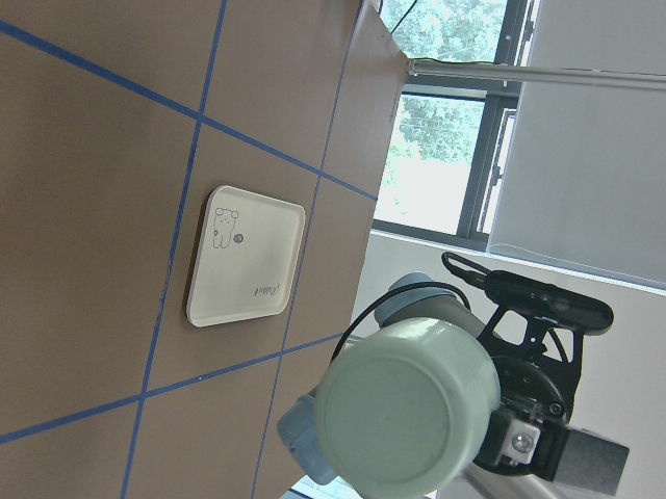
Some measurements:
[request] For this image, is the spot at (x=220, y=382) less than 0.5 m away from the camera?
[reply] no
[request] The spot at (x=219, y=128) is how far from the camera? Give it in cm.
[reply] 70.1 cm
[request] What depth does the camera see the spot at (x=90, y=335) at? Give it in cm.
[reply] 57.7 cm
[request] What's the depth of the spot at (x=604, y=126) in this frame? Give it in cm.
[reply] 204.7 cm
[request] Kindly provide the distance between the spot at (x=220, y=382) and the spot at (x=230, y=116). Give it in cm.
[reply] 45.4 cm
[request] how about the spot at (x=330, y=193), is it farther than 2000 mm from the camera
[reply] no
